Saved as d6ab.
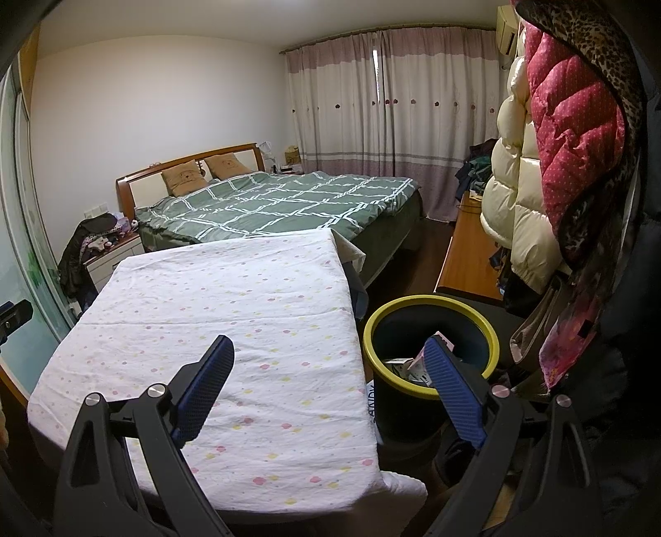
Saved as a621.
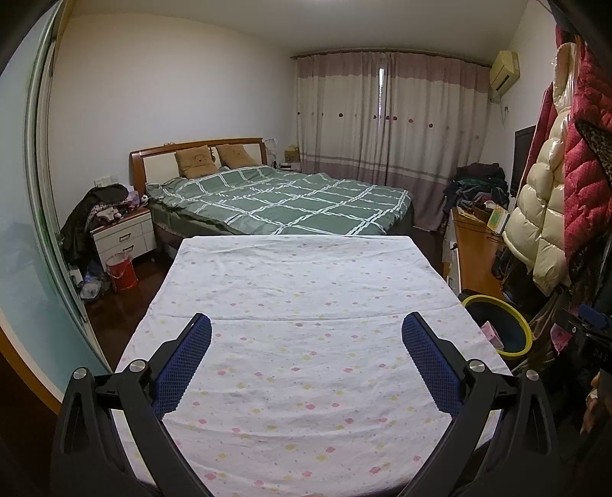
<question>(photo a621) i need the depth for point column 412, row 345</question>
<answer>Around 0.10 m.</answer>
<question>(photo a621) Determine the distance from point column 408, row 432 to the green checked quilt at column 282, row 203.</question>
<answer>Around 1.57 m.</answer>
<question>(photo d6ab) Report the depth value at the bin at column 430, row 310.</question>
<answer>Around 0.47 m.</answer>
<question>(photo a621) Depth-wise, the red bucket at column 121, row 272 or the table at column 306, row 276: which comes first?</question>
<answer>The table.</answer>
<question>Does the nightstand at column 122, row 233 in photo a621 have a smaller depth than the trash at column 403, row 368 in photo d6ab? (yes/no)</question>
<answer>No.</answer>
